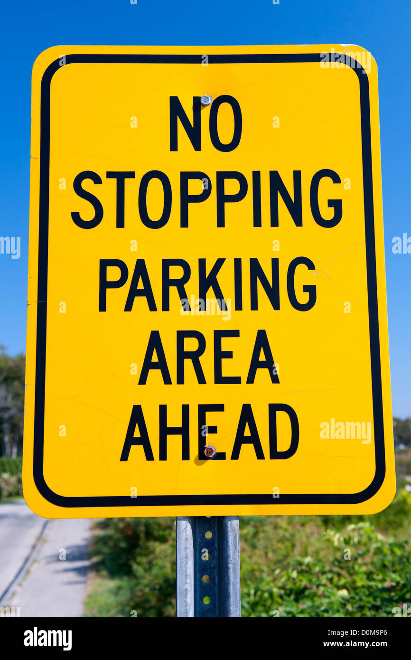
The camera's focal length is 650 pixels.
the metal sign post at pixel (208,567) observed depth: 62.8 cm.
distance between the surface at (162,168) and the metal sign post at pixel (208,567): 40.7 cm.
the surface at (280,393) depth (from camera): 65.5 cm.
depth to the surface at (297,344): 66.0 cm.
the surface at (297,344) ↔ the surface at (280,393) distance: 5.3 cm.
the surface at (216,214) distance to camera: 68.0 cm.
the surface at (162,168) camera distance: 68.7 cm.
